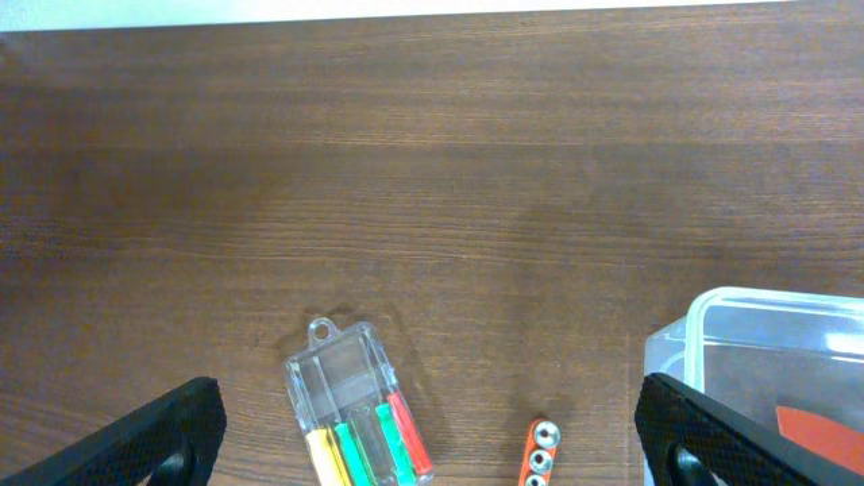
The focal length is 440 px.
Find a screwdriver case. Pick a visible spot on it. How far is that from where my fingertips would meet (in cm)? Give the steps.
Where the fingertips would meet: pixel (428, 400), depth ~ 9.5 cm
Screwdriver case: pixel (365, 443), depth ~ 29.7 cm
Forward = object depth - fingertip depth = 29.7 - 9.5 = 20.2 cm
Right of the fingertips ~ -4.5 cm
Down from the fingertips ~ 10.2 cm
Distance = sqrt(forward**2 + right**2 + down**2) = sqrt(20.2**2 + (-4.5)**2 + 10.2**2) = 23.1 cm
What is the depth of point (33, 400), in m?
0.337
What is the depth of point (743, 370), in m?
0.295
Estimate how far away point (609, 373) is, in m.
0.304
